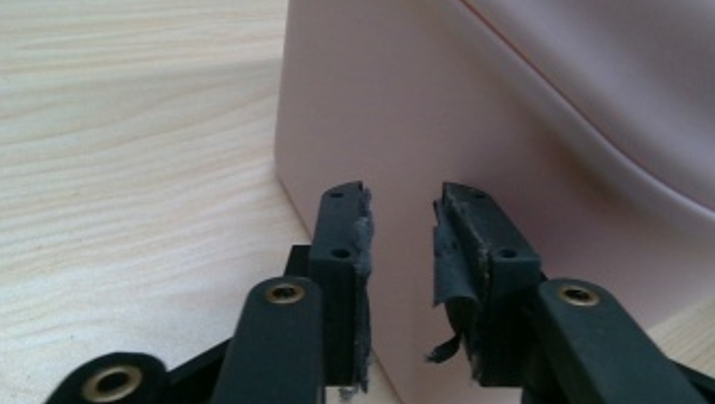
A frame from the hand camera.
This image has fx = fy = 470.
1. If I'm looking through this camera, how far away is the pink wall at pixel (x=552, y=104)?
About 2.9 inches
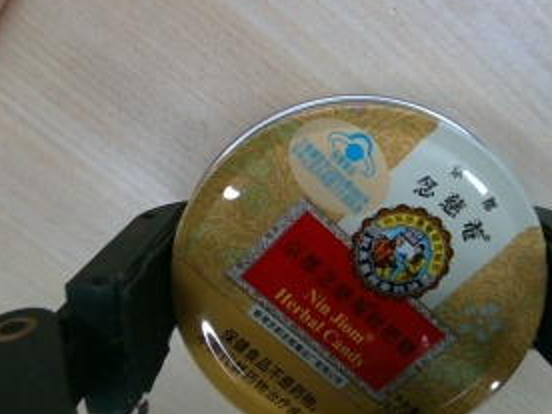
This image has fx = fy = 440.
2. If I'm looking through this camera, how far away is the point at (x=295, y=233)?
About 2.7 inches
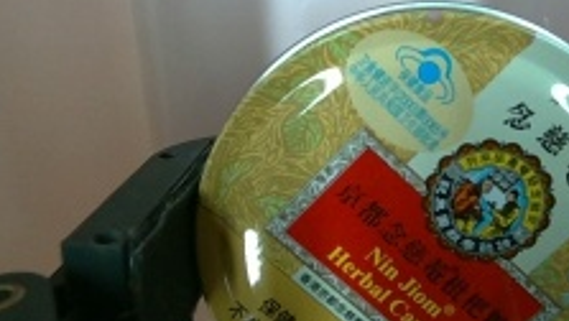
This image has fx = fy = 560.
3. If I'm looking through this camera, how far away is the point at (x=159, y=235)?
About 2.9 inches
